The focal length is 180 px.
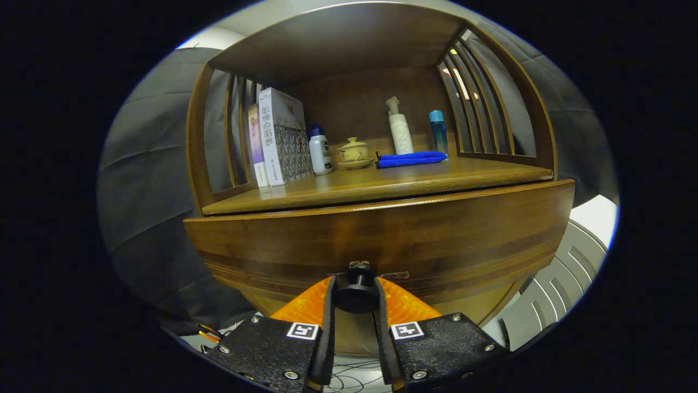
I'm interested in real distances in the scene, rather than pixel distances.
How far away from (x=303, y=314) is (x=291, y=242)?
0.095 meters

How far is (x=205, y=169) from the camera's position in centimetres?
22.9

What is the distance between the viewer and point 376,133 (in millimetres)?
471

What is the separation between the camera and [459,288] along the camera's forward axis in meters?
0.152

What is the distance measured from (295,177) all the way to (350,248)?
0.923 ft

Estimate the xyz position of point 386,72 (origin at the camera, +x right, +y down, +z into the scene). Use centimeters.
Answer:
(9.8, -45.9, 39.8)

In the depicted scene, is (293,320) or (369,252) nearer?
(293,320)

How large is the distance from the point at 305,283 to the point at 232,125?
388 millimetres

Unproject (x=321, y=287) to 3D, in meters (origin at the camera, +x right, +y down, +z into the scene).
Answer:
(-0.025, 0.075, 0.123)

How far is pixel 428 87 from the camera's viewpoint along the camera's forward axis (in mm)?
393

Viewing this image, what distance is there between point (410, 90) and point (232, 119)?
48.6 centimetres

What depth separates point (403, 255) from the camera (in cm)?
15.3

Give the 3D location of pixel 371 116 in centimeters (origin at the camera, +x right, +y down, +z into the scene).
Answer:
(4.8, -28.8, 45.7)

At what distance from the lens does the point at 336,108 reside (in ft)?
1.518

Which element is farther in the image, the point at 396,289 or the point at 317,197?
the point at 317,197

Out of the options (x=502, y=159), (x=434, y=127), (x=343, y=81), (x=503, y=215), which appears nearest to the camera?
(x=503, y=215)

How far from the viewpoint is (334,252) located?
0.532 feet

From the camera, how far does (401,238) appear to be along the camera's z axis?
0.149 meters

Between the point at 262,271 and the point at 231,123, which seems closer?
the point at 262,271

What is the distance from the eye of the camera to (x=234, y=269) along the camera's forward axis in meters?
0.193

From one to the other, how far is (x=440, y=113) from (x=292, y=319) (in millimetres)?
477

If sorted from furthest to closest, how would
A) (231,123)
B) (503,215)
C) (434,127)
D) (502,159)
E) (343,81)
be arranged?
1. (343,81)
2. (434,127)
3. (231,123)
4. (502,159)
5. (503,215)

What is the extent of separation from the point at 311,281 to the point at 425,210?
0.465 ft
